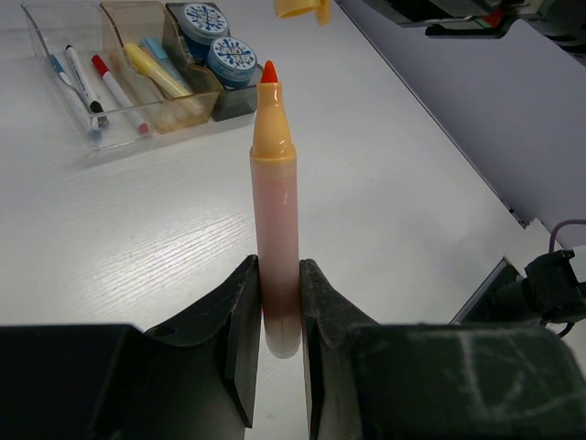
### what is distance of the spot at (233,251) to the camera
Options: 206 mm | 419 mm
419 mm

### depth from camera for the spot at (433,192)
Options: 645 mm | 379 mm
645 mm

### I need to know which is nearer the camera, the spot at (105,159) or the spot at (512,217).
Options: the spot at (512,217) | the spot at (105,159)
the spot at (105,159)

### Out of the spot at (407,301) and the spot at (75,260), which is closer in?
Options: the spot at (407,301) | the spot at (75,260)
the spot at (75,260)

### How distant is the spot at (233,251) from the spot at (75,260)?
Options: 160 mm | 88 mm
160 mm

